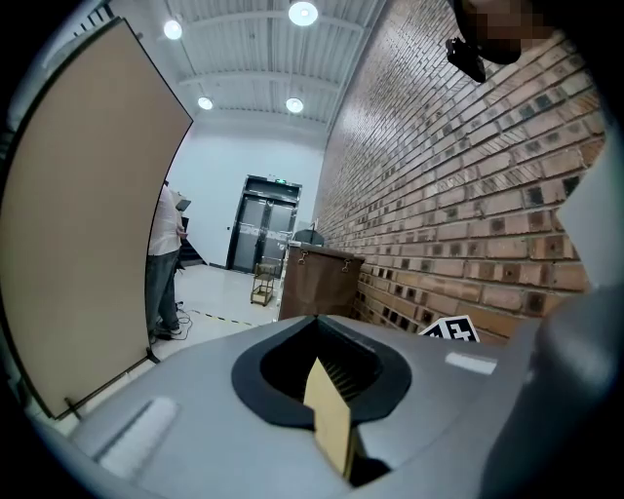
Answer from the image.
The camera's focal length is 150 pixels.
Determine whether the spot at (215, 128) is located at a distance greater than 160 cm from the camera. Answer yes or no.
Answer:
yes
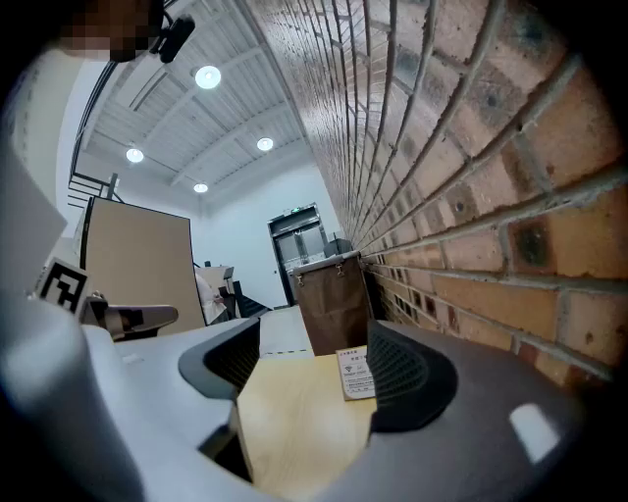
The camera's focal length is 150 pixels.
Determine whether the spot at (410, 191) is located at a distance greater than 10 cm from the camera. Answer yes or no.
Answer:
yes
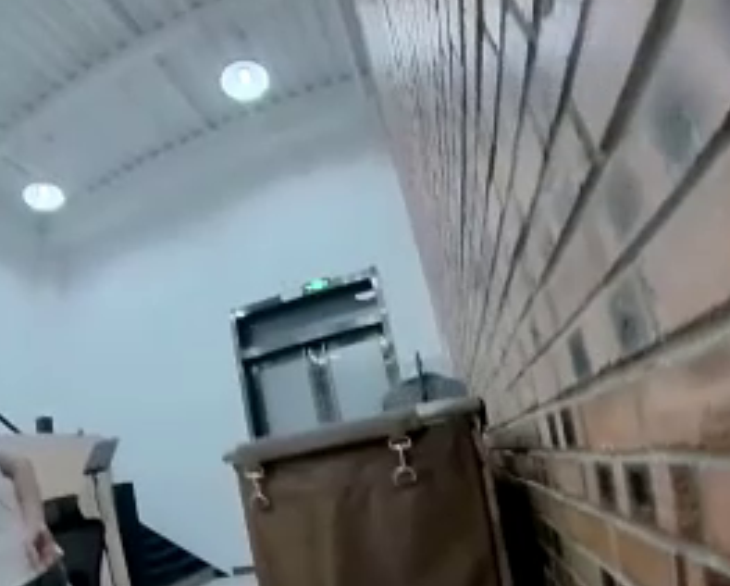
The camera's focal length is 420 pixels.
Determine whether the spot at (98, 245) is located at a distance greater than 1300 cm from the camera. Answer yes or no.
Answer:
no
